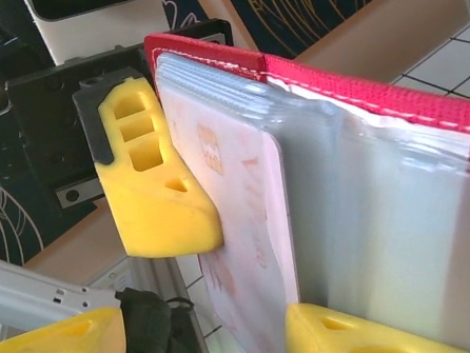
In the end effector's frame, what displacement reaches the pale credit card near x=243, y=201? right by 8 mm / up by 26 mm / forward by 11 mm
